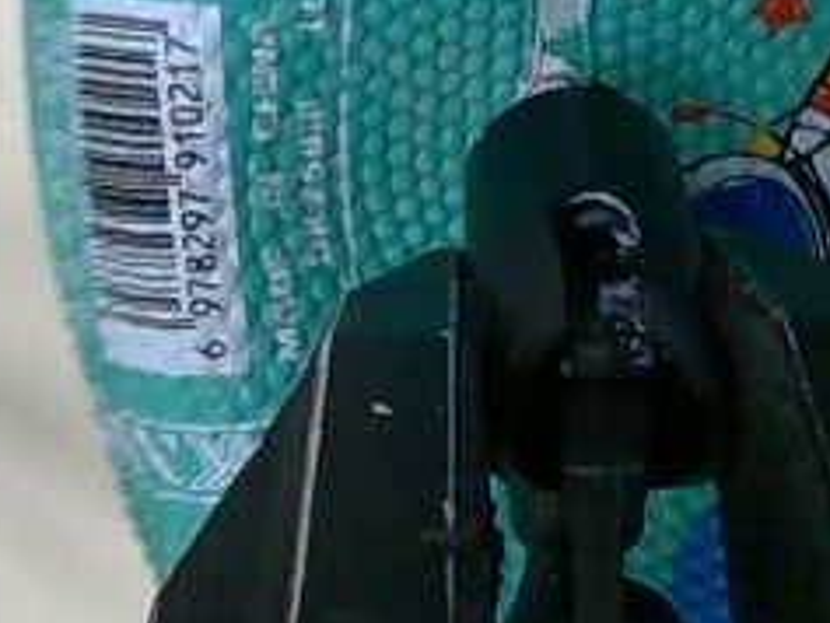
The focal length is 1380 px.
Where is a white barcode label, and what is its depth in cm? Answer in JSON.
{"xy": [148, 54], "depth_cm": 11.4}
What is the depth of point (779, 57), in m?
0.114
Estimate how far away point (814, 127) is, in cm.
11.5
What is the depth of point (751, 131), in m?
0.115
